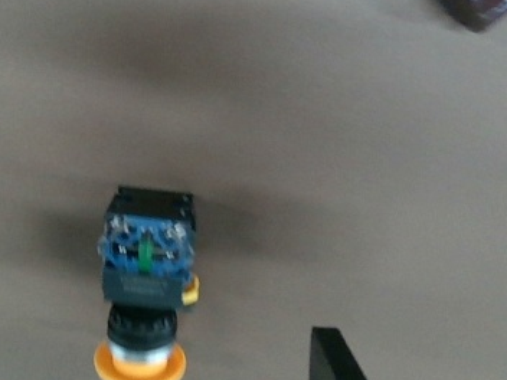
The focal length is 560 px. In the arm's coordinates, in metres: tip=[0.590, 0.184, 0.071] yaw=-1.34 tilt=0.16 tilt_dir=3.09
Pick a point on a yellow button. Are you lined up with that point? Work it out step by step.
Yellow button: at (144, 285)
Where the gripper would land: (164, 255)
Error right in the image: about -0.007 m
Error up in the image: about -0.012 m
Image right, in the arm's axes = (cos(yaw), sin(yaw)) = (cos(-1.34), sin(-1.34)) = (0.229, -0.973)
Image up, in the arm's axes = (-sin(yaw), cos(yaw)) = (0.973, 0.229)
Move = error right * image right + error up * image up = -0.007 * (0.229, -0.973) + (-0.012) * (0.973, 0.229) = (-0.013, 0.004) m
Target = tip + move = (0.590, 0.184) + (-0.013, 0.004) = (0.577, 0.188) m
Length of the move = sqrt((-0.013)^2 + 0.004^2) = 0.014 m
Lined up (within 0.02 m)? 0.014 < 0.02, so yes
